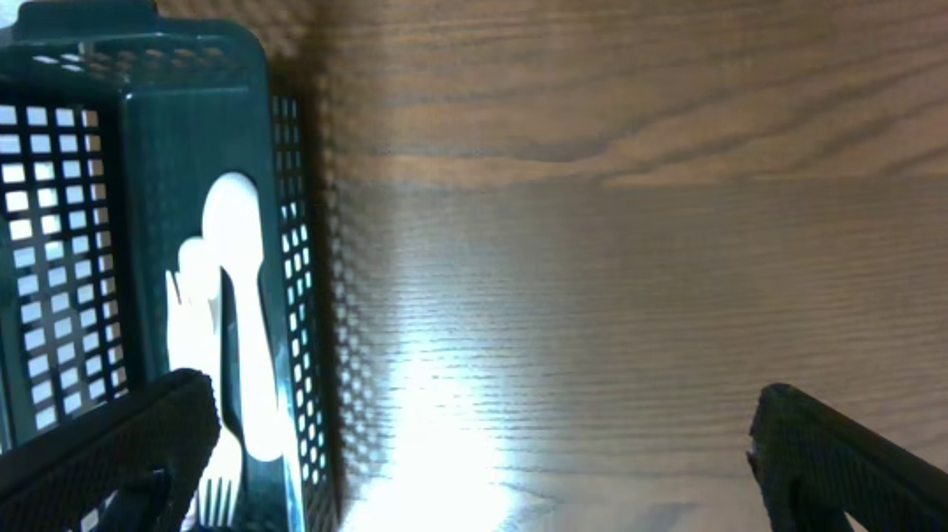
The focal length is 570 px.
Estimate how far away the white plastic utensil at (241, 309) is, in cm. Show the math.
Real span ≈ 15.8 cm
Opposite edges: (225, 175), (260, 460)
Span in the image = √((260 − 225)² + (460 − 175)²) = 287 px
Depth = focal length × real span / span in the image = 570 × 15.8 / 287 = 31.4 cm
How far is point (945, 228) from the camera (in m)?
0.295
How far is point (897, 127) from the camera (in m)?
0.290
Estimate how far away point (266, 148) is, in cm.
22.8
